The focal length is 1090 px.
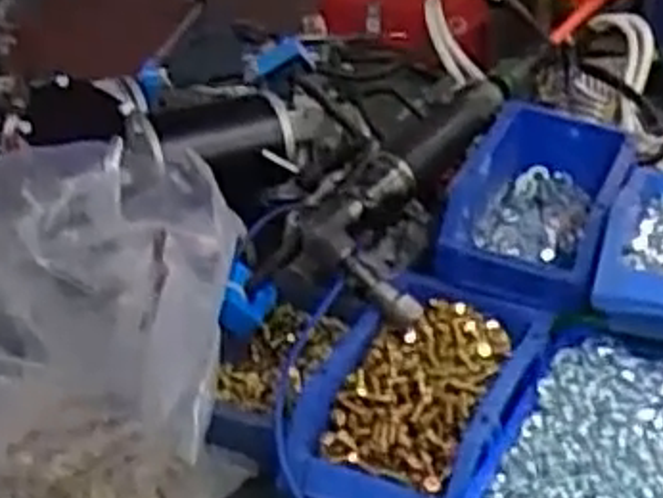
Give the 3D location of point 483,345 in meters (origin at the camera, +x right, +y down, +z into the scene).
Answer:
(0.096, 0.061, 0.684)

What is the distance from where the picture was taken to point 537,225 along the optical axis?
0.790m

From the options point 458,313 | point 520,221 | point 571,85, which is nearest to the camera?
point 458,313

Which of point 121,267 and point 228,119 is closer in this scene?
point 121,267

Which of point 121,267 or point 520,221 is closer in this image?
point 121,267

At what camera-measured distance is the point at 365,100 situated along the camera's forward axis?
108.4 cm

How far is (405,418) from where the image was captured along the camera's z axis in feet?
2.089

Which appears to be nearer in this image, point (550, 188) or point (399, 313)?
point (399, 313)

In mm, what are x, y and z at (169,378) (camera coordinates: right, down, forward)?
(-96, 77, 644)

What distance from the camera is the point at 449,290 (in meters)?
0.718

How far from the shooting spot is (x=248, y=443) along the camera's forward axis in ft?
2.187

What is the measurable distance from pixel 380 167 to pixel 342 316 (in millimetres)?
108

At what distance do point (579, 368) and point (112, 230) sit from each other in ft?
0.957

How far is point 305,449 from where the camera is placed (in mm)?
648

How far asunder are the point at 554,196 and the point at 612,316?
173 millimetres

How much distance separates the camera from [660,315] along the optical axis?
636mm

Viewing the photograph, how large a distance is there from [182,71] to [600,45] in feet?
1.902

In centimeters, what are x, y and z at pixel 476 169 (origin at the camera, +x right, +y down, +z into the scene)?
(10.3, -5.7, 77.6)

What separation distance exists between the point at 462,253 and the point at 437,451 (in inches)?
5.89

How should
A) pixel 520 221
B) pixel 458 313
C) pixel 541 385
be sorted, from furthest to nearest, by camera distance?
pixel 520 221
pixel 458 313
pixel 541 385

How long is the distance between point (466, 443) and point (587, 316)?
0.137 m

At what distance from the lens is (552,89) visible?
927 mm

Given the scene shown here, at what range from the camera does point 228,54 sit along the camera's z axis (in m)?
1.301
